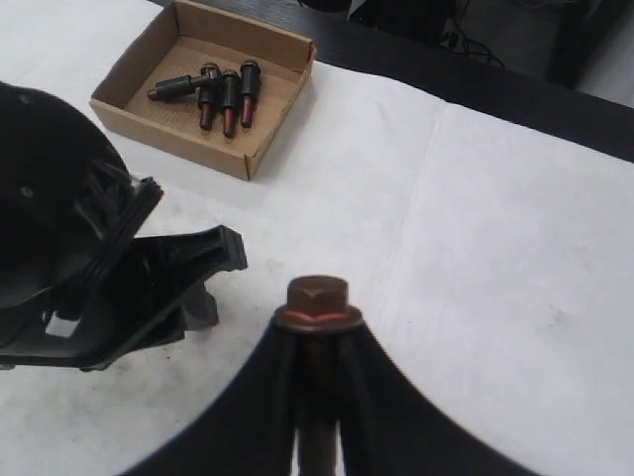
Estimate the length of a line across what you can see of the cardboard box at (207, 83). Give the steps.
Actual span ≈ 16.7 cm
Opposite edges: (124, 52), (287, 113)
Apparent span = √((287 − 124)² + (113 − 52)²) = 174 px
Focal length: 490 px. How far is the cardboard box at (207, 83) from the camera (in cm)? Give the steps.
Depth = focal length × actual span ÷ apparent span = 490 × 16.7 ÷ 174 = 47.0 cm
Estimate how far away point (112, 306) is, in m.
0.235
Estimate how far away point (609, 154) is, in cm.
48.8
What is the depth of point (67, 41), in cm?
51.7
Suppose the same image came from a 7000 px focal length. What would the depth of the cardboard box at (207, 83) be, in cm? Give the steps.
Depth = focal length × actual span ÷ apparent span = 7000 × 16.7 ÷ 174 = 671.8 cm
